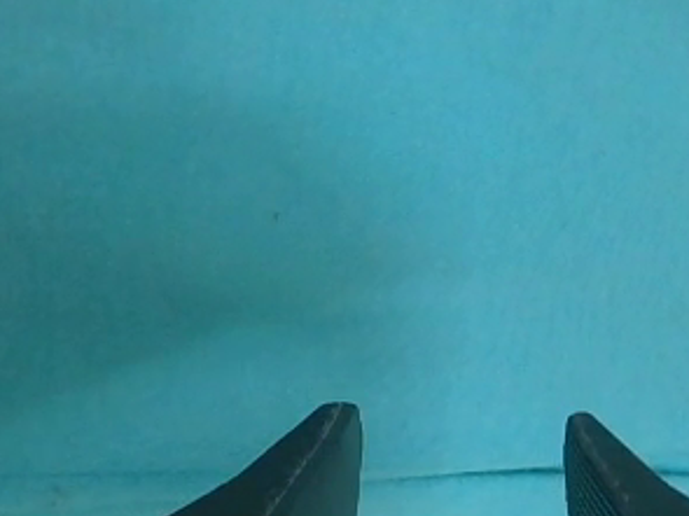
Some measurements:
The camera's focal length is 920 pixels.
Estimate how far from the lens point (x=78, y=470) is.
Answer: 174 mm
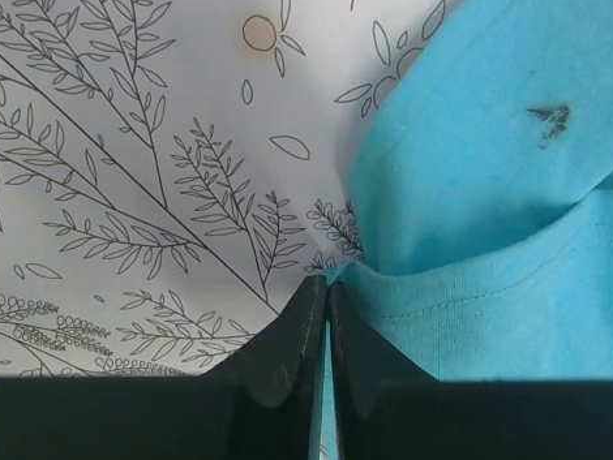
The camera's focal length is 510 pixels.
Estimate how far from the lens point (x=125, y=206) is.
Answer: 138 mm
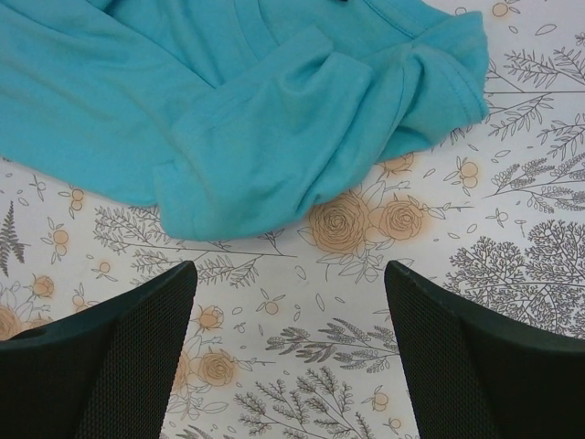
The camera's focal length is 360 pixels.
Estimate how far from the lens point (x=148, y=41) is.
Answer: 247 mm
